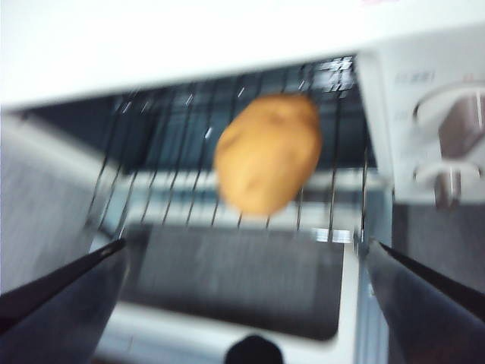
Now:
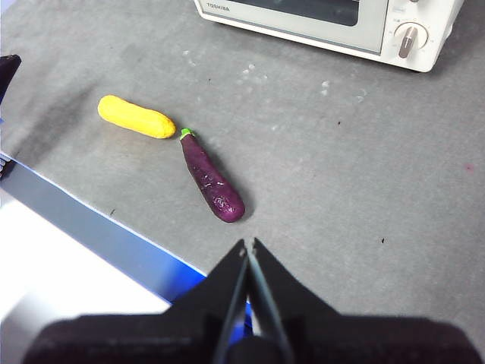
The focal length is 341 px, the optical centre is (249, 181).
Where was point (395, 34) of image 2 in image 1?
[418, 178]
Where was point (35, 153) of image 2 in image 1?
out of view
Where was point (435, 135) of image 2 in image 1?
out of view
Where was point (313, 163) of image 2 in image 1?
out of view
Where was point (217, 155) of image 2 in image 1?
out of view
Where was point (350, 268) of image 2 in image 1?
out of view
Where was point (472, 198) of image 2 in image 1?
out of view
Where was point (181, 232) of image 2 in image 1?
out of view
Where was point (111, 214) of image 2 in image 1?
out of view
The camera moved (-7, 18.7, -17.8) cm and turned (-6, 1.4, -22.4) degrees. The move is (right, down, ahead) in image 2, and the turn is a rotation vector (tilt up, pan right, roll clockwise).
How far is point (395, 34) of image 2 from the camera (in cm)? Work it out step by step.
Same point in image 1: (418, 178)
Lens distortion: small
Corrected for the turn = (418, 178) rotated by (6, -1.4, 22.4) degrees = (403, 206)
Disparity in y = 206 - 34 = 172 px
Pixels from centre = 206 - 181 = 25 px
Depth = (focal length * move down - pixels from centre * move ahead) / disparity = (341 * 18.7 - 25 * (-17.8)) / 172 = (6376.7 - (-445)) / 172 = 6821.7 / 172 = 39.7 cm
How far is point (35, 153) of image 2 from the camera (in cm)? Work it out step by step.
Same point in image 1: out of view, so can't triangulate
Estimated depth ~ 53.9 cm
